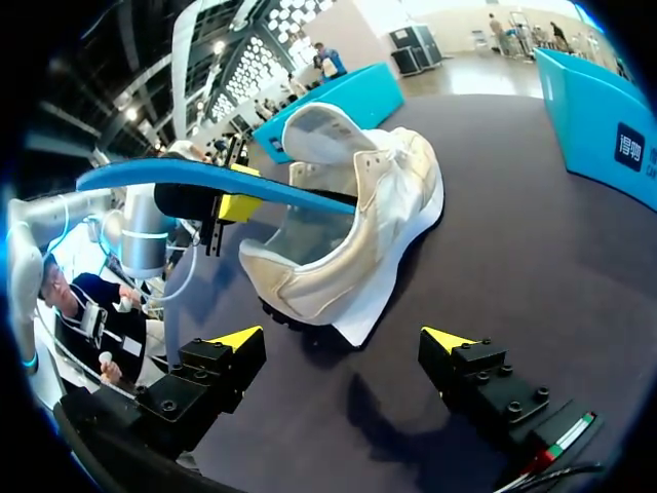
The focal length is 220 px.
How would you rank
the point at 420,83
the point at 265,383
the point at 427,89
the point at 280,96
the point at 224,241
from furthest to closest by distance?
the point at 280,96
the point at 420,83
the point at 427,89
the point at 224,241
the point at 265,383

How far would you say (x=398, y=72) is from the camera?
3.859 meters

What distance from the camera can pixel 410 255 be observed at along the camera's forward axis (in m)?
0.215

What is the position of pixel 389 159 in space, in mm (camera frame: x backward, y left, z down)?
(-174, -41, -81)

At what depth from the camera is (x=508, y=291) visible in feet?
0.463

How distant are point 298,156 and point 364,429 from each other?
24.7cm

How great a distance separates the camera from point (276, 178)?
1.890 feet

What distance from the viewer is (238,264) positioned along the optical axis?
38.8 cm

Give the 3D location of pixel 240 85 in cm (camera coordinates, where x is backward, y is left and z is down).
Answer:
(-436.2, 297.9, -485.6)

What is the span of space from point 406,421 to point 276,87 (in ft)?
23.277

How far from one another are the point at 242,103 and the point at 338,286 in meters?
7.083

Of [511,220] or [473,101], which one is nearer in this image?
[511,220]

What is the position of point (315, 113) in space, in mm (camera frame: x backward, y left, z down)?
(-145, 22, -110)

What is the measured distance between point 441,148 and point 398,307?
0.267 m

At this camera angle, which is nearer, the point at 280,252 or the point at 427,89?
the point at 280,252

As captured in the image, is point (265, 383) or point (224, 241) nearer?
point (265, 383)

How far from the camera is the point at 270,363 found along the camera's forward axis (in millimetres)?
218

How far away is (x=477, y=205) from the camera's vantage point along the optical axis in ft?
0.669

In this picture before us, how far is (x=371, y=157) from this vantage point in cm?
15.9

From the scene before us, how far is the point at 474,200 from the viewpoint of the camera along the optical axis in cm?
21.0

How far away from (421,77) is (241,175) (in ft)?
18.020

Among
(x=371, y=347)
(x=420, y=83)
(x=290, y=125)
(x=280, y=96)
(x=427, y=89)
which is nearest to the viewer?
(x=290, y=125)

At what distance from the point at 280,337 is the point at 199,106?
293.16 inches
